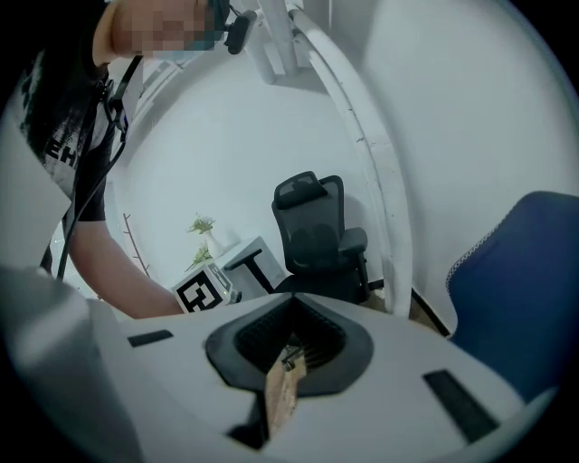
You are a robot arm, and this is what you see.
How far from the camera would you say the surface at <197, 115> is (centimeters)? 101.8
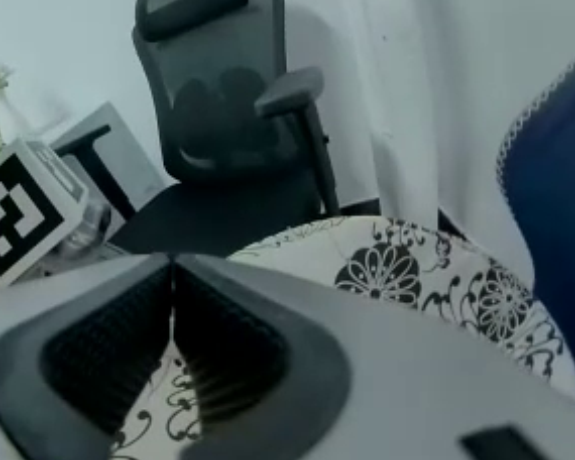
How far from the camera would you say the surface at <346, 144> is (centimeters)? 114.9
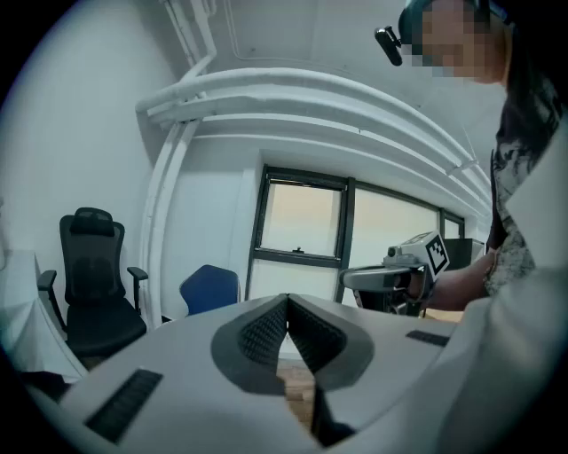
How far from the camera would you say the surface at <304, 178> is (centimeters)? 131.0
